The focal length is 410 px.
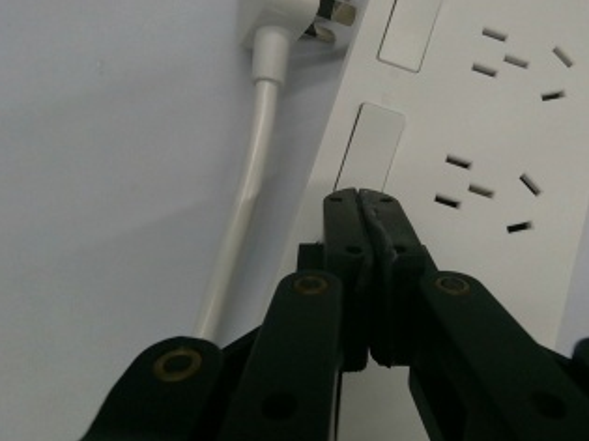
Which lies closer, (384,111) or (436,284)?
(436,284)

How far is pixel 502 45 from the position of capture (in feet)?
0.402

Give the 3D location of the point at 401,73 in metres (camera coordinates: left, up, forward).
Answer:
(-0.033, 0.045, 0.122)

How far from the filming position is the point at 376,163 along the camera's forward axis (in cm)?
11.9

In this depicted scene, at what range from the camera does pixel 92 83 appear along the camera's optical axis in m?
0.150

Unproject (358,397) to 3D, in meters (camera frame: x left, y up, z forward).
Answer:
(-0.016, -0.046, 0.103)

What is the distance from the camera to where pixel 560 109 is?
120mm

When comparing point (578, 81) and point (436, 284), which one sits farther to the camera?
point (578, 81)

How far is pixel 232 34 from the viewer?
0.496 feet

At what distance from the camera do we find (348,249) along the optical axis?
3.16 inches

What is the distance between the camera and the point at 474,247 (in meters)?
0.116

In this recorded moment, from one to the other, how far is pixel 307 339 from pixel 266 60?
94 mm

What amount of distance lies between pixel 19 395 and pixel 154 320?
0.157 feet

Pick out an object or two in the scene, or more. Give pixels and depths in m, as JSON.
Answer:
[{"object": "power strip", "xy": [496, 137], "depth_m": 0.119}]

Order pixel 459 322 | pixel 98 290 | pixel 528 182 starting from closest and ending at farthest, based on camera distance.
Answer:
pixel 459 322 < pixel 528 182 < pixel 98 290

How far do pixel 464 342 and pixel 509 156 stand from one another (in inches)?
3.21

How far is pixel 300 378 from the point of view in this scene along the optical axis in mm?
54

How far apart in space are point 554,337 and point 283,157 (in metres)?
0.104
